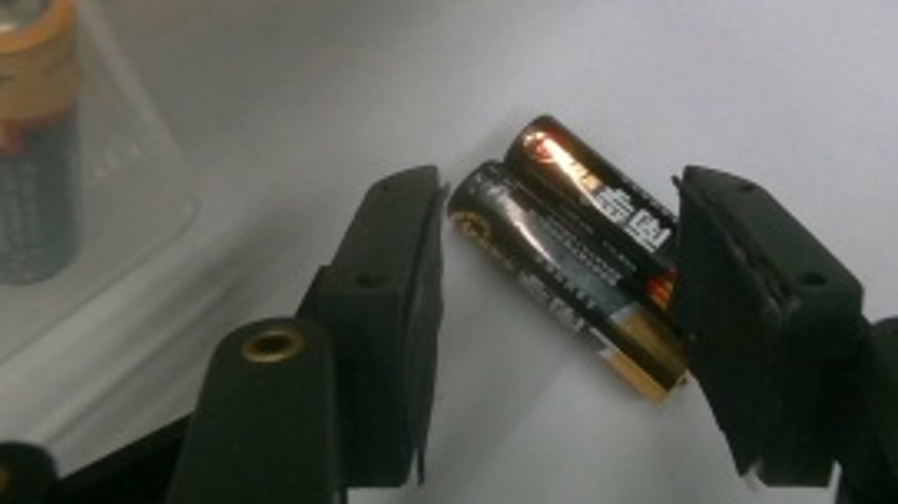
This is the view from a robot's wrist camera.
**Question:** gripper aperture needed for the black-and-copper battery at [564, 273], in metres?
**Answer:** 0.012

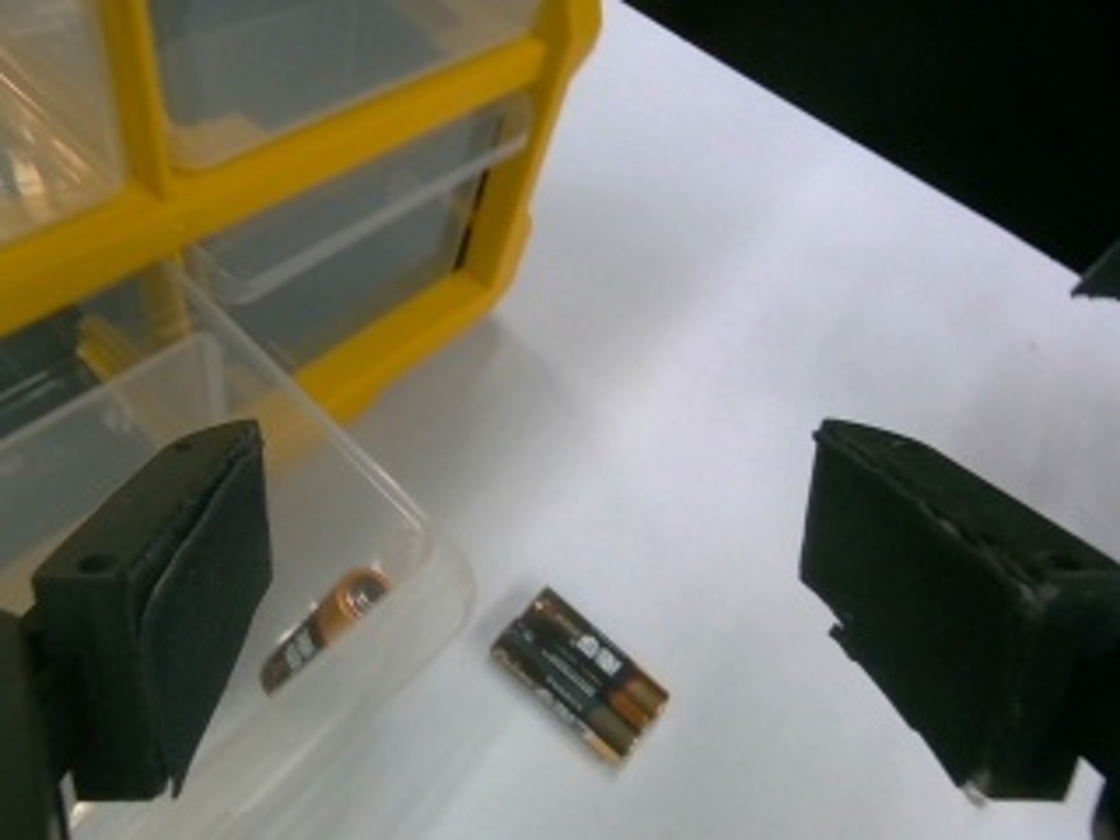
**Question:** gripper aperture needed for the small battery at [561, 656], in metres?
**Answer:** 0.028

